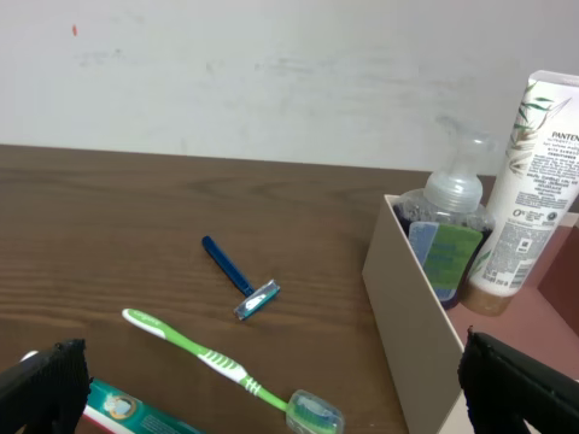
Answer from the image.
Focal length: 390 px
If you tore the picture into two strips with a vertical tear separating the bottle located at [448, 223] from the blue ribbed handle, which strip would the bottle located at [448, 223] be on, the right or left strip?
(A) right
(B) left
(A)
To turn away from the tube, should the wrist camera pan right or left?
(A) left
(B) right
(A)
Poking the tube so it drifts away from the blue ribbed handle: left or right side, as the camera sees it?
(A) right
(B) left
(B)
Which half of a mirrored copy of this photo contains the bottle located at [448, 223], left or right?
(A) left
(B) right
(A)
